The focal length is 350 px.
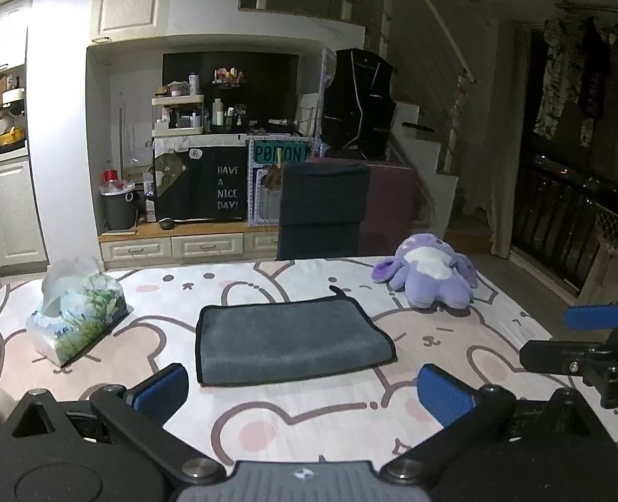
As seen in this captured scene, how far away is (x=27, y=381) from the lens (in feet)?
1.233

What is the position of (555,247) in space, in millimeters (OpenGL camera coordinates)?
(2133, 83, -2465)

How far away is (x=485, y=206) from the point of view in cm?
307.0

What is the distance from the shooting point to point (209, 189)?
218.8cm

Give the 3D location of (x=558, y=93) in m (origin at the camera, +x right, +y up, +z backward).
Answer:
(1.585, 1.059, -1.627)

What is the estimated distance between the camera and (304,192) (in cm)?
136.9

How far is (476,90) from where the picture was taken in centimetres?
260.4

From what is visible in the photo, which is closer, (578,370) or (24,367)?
(578,370)

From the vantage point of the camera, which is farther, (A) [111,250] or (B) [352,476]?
(A) [111,250]

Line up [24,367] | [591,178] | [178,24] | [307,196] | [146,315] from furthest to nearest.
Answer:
[591,178] → [178,24] → [307,196] → [146,315] → [24,367]

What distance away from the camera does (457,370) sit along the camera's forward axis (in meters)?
0.512

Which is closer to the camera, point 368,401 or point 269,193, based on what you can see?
point 368,401

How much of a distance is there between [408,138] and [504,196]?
124.4 cm

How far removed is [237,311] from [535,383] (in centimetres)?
55.1

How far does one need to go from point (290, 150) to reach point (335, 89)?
0.489 m

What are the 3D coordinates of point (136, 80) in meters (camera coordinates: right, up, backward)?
(-1.208, 1.249, -2.040)

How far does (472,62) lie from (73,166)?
311.6 cm

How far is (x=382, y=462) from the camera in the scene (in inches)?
14.00

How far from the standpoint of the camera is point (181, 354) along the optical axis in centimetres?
49.5

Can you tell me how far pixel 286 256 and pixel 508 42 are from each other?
2849 mm

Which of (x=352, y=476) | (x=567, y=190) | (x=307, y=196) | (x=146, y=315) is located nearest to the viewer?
(x=352, y=476)

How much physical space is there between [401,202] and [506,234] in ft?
4.443

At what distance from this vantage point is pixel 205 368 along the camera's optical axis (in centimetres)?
43.7
